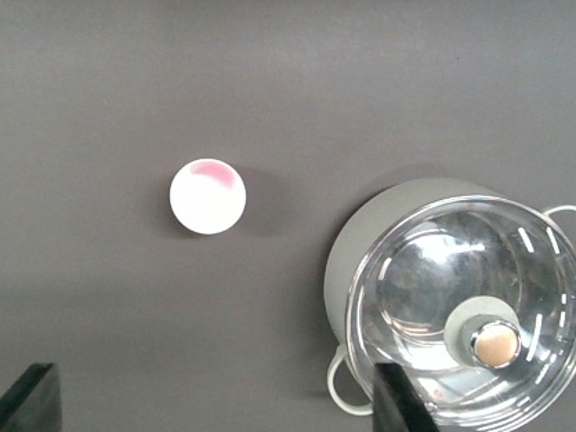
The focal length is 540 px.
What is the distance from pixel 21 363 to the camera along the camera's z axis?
0.629 metres

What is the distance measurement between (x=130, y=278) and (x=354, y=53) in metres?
0.369

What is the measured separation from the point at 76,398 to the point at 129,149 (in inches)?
12.37

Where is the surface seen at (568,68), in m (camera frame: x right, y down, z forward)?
(0.321, -0.171, 0.634)

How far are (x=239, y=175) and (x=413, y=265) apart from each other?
8.68 inches

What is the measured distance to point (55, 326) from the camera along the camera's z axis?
62.6 cm

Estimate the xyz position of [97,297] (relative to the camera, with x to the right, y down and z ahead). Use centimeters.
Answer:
(-22.8, 9.7, 62.5)

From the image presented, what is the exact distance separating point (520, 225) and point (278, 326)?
0.956 ft

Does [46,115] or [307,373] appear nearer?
[46,115]

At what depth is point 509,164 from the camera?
2.125 ft

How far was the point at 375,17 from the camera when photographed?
1.973ft

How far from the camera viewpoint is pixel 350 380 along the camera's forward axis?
666mm

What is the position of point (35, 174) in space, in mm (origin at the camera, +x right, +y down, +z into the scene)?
(-292, -48, 592)

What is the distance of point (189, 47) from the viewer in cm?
58.6

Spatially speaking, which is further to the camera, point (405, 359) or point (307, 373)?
point (307, 373)

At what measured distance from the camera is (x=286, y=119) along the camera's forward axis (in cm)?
61.2

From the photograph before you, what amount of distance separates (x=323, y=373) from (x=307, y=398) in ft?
0.125

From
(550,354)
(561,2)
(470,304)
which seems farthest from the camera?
(561,2)

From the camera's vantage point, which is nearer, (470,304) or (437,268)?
(470,304)

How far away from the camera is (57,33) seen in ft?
1.860

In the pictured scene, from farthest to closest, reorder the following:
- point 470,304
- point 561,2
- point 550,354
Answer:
point 561,2
point 550,354
point 470,304

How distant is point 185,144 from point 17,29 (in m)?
0.226

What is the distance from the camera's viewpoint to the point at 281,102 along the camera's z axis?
608mm
